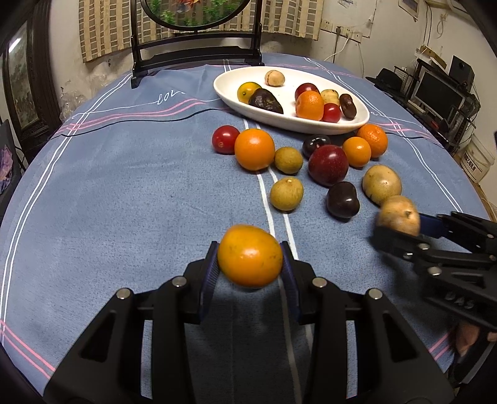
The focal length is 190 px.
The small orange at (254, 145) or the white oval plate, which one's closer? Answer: small orange
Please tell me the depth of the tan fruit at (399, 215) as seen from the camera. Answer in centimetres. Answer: 11.4
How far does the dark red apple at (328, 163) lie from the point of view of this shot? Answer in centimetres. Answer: 15.6
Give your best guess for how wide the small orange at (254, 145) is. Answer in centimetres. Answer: 3.6
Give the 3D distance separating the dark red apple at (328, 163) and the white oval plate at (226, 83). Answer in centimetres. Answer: 23.2
